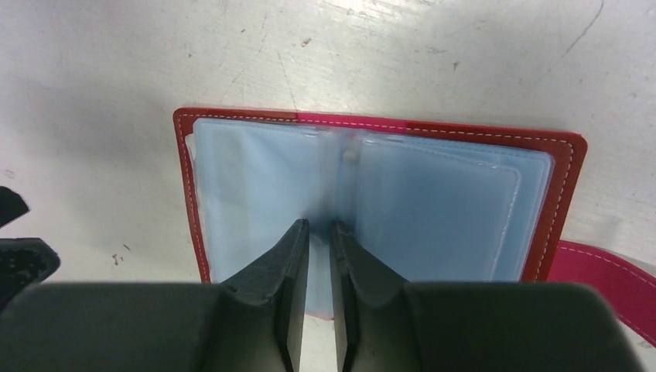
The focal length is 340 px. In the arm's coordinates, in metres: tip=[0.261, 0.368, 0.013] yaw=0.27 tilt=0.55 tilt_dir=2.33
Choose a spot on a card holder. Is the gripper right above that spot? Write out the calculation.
Card holder: pixel (431, 197)
Spot straight below the gripper: (320, 223)
Offset right in the picture ≈ 0.046 m
Offset up in the picture ≈ 0.019 m
Picture right, in the arm's axes = (cos(yaw), sin(yaw)) = (cos(0.27), sin(0.27)) = (0.964, 0.267)
Picture up, in the arm's axes = (-sin(yaw), cos(yaw)) = (-0.267, 0.964)
Move = offset right × picture right + offset up × picture up = 0.046 × (0.964, 0.267) + 0.019 × (-0.267, 0.964) = (0.039, 0.031) m
New position = tip + move = (0.261, 0.368) + (0.039, 0.031) = (0.300, 0.399) m
Distance to move = √(0.039² + 0.031²) = 0.050 m
Lined up (within 0.02 m)? 0.050 ≥ 0.02, so no
